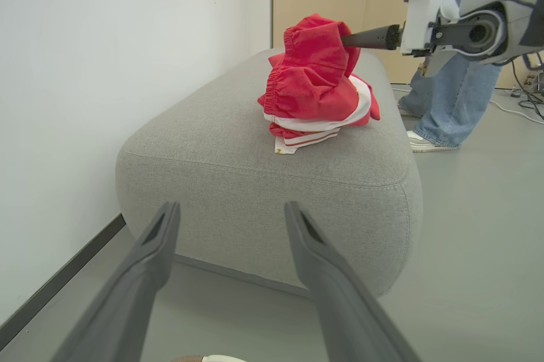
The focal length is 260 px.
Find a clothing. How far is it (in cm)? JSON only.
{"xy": [317, 100], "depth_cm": 34.6}
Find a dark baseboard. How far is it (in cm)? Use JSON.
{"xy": [3, 334], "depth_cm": 56.8}
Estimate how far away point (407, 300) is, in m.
0.597
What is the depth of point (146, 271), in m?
0.081
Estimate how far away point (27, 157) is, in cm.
57.0
